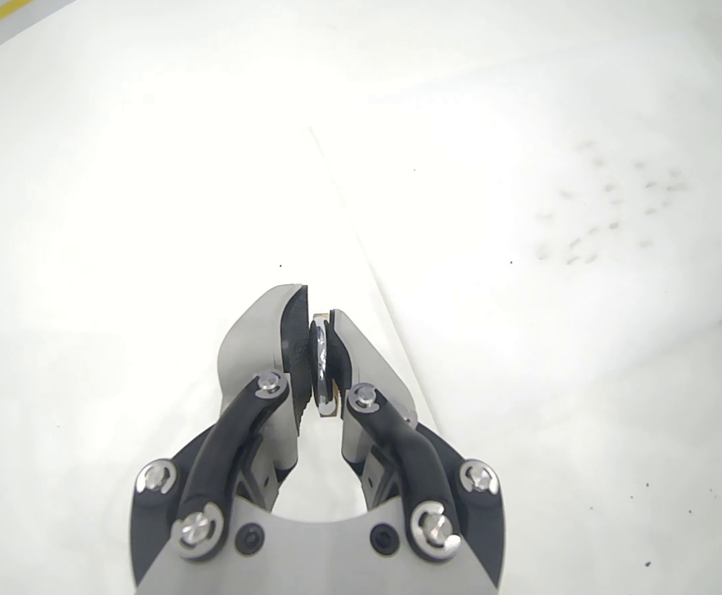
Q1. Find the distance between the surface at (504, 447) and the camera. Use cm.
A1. about 16.9 centimeters

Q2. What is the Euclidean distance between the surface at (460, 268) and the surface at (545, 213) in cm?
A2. about 6.2 centimeters

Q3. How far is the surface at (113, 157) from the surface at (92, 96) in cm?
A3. about 4.8 centimeters

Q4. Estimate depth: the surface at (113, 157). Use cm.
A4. about 17.3 centimeters

